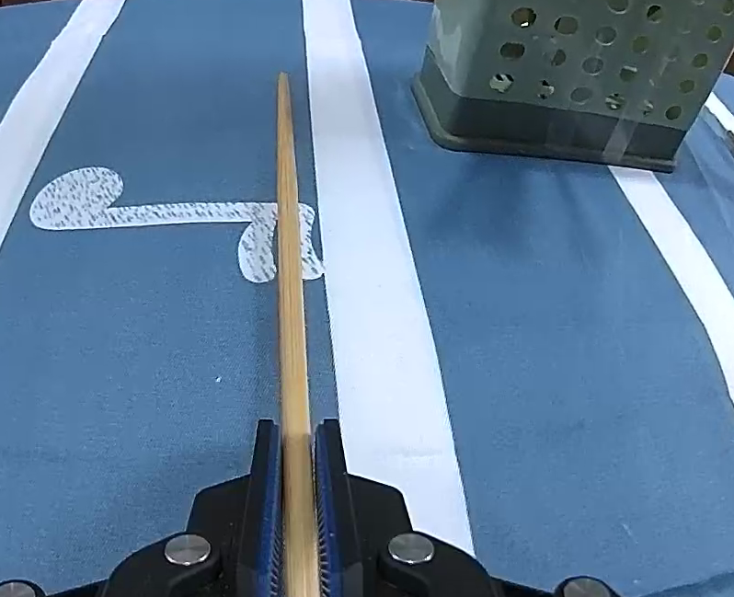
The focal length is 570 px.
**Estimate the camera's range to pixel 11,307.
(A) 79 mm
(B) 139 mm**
(B)

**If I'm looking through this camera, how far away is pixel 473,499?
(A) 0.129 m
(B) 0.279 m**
(A)

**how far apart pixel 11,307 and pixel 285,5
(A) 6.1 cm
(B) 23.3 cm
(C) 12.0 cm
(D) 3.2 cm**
(B)

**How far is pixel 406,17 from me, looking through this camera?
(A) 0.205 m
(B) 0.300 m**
(B)

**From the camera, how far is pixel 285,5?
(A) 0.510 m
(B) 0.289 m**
(B)

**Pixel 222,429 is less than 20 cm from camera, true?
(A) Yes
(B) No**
(A)

